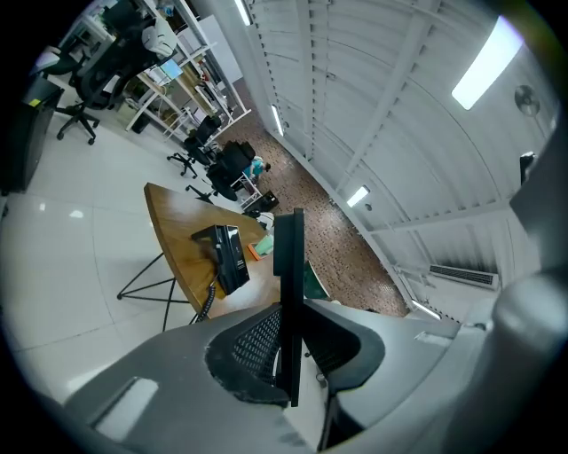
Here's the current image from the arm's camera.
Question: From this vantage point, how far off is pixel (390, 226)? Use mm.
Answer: 2476

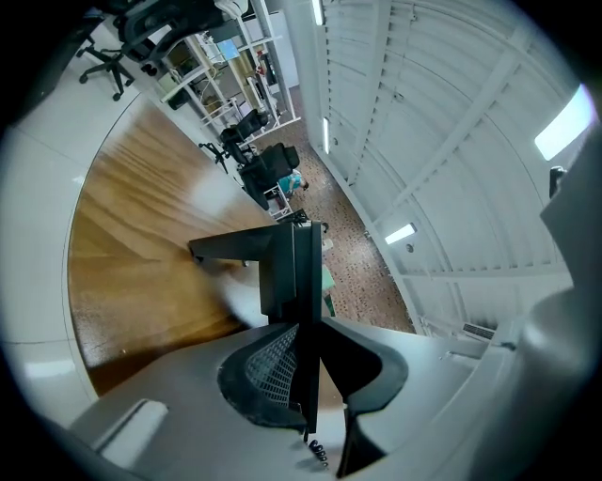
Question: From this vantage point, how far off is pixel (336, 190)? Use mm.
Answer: 3915

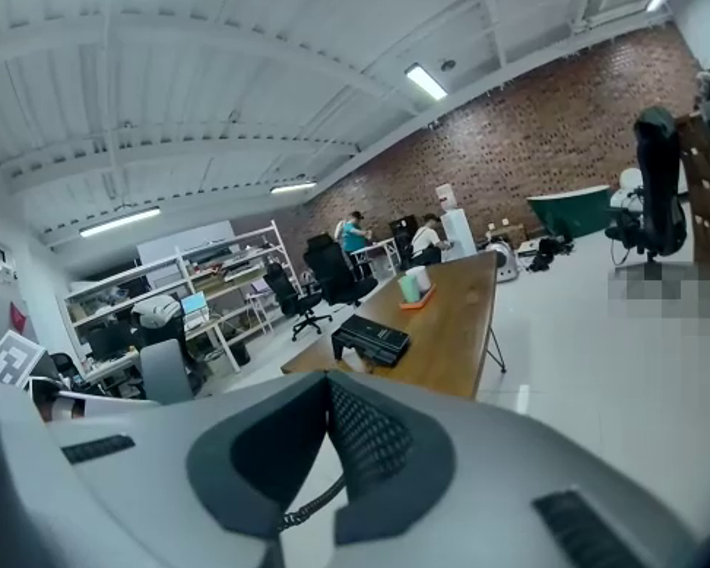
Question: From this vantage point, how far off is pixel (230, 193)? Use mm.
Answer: 3462

